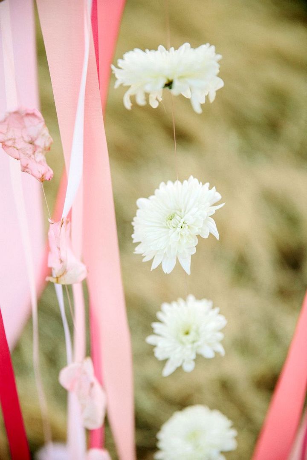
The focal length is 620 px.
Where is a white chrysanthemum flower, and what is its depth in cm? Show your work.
Position in the image: (169, 74)
Edge pixels: (115, 76), (218, 72)
Size in pixels = √((218 - 115)² + (76 - 72)²) = 103 px
Physical size ≈ 6.5 cm
Distance = focal length × physical size / size in pixels = 620 × 6.5 / 103 = 39.1 cm
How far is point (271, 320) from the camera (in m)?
0.440
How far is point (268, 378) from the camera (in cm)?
44.3
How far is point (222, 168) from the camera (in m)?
0.431
